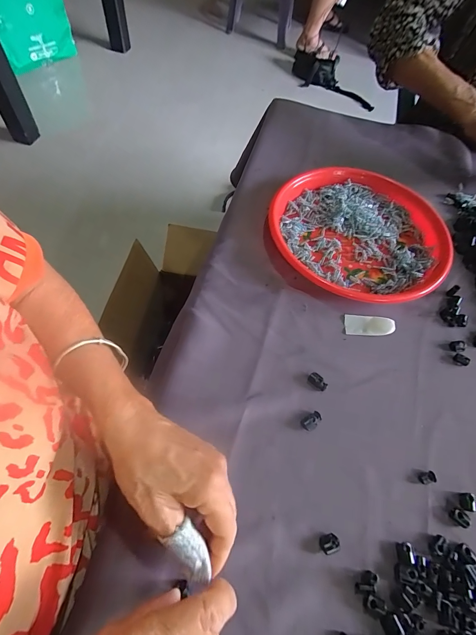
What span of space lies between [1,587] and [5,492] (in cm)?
6.3

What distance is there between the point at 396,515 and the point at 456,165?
0.541 meters

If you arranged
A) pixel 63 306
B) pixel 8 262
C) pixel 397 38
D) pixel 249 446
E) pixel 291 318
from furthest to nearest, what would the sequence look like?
1. pixel 397 38
2. pixel 291 318
3. pixel 249 446
4. pixel 63 306
5. pixel 8 262

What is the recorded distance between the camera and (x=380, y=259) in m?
0.433

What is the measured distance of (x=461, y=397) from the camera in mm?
352

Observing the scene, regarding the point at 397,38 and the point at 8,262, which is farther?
the point at 397,38

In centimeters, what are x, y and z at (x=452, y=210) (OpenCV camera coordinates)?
(32.7, -16.4, 49.8)

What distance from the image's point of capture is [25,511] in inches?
8.37

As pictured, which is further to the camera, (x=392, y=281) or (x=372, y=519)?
(x=392, y=281)

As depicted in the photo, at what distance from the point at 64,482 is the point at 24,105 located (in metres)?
1.419

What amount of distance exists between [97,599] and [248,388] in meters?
0.206

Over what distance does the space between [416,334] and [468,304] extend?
9.2 cm

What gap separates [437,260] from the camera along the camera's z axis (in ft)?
1.363

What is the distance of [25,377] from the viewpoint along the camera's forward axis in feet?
0.754

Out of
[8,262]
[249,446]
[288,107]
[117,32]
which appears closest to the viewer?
[8,262]

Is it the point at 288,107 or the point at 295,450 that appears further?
the point at 288,107

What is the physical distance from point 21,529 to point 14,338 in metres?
0.131

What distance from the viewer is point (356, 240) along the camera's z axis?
0.448 m

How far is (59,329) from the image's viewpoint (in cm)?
26.8

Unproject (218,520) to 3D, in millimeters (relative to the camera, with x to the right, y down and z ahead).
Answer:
(-13, 140, 226)

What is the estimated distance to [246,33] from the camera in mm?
1868

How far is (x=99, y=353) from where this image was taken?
0.861ft

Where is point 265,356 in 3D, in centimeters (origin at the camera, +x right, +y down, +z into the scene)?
(3.1, 4.4, 36.2)
